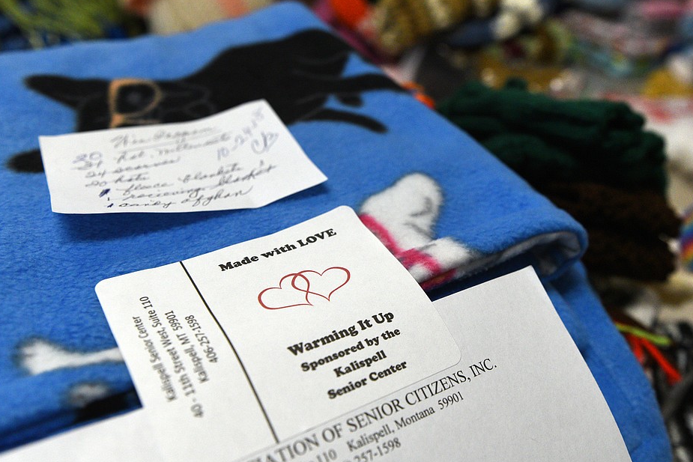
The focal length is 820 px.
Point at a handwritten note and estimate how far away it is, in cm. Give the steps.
Pixel: (178, 166)
Endpoints: (46, 174), (307, 158)
Size in the image = sqrt((307 - 46)**2 + (174 - 158)**2) = 261 px
True size ~ 10.6 cm
Distance = focal length * true size / size in the image = 820 * 10.6 / 261 = 33.3 cm
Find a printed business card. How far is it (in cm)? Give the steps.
Pixel: (273, 338)
Endpoints: (128, 367), (431, 303)
Size in the image = sqrt((431 - 128)**2 + (367 - 303)**2) = 310 px
True size ~ 9.6 cm
Distance = focal length * true size / size in the image = 820 * 9.6 / 310 = 25.4 cm
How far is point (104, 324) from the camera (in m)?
0.256
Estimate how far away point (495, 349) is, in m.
0.271
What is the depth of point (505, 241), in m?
0.296
